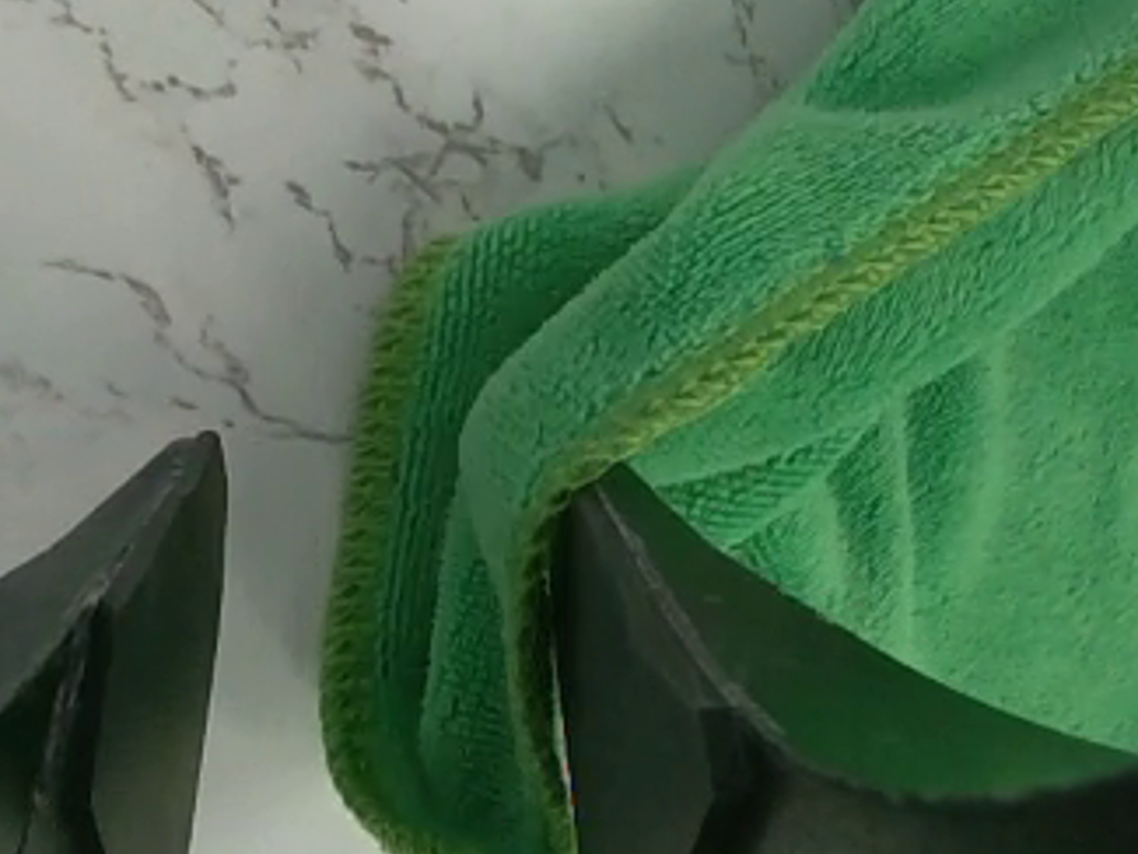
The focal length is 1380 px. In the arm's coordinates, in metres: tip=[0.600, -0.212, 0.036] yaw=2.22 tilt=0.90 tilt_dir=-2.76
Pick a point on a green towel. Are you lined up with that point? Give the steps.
Green towel: pixel (1062, 341)
Spot straight below the gripper: (340, 445)
Gap right in the picture ≈ 0.104 m
Gap up in the picture ≈ 0.010 m
Picture right, in the arm's axes = (cos(yaw), sin(yaw)) = (cos(2.22), sin(2.22)) = (-0.605, 0.797)
Picture up, in the arm's axes = (-sin(yaw), cos(yaw)) = (-0.797, -0.605)
Move = gap right × picture right + gap up × picture up = 0.104 × (-0.605, 0.797) + 0.010 × (-0.797, -0.605) = (-0.071, 0.077) m
Goal = tip + move = (0.600, -0.212) + (-0.071, 0.077) = (0.529, -0.135) m
Length of the move = √((-0.071)² + 0.077²) = 0.105 m
Lined up (within 0.02 m)? 0.105 ≥ 0.02, so no
